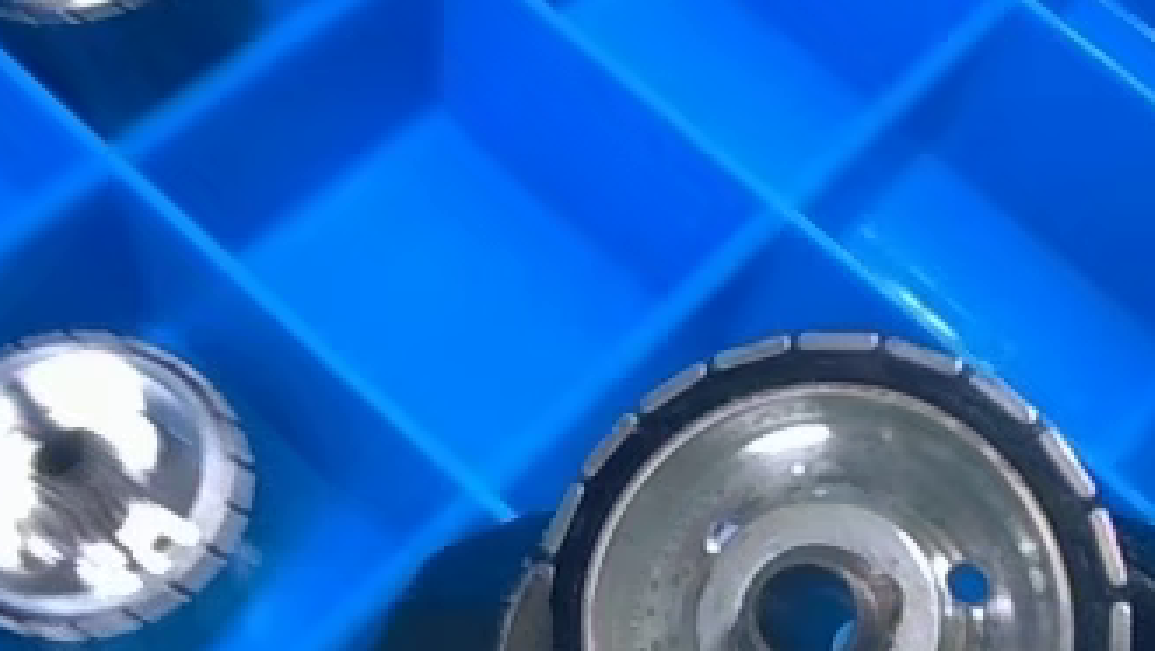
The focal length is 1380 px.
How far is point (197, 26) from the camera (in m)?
0.175
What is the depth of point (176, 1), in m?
0.171
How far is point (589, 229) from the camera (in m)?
0.185
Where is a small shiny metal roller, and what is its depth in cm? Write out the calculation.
Position in the image: (75, 477)
Endpoints: (8, 628), (153, 348)
Size in the image = √((153 - 8)² + (628 - 348)²) = 315 px
Actual size ≈ 3.3 cm
Depth = focal length · actual size / size in the image = 1380 · 3.3 / 315 = 14.5 cm
